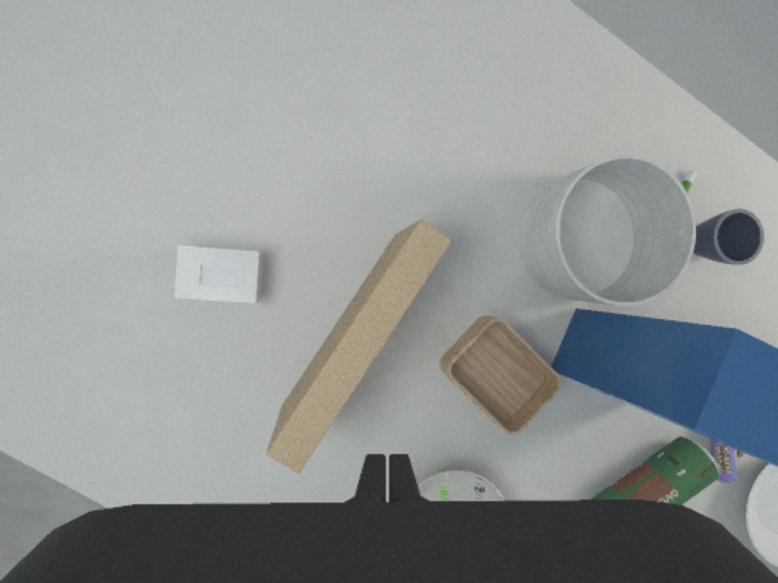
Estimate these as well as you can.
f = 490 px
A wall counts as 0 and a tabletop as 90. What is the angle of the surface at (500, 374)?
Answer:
90°.
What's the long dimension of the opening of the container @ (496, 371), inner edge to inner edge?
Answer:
99mm.
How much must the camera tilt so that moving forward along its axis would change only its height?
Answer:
8°.
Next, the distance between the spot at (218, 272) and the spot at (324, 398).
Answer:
176mm.
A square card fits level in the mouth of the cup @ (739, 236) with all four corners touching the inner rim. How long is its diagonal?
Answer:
50mm.
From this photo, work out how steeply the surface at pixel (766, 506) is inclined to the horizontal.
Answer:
0°.
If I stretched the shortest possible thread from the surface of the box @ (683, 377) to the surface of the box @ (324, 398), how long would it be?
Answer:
188mm.
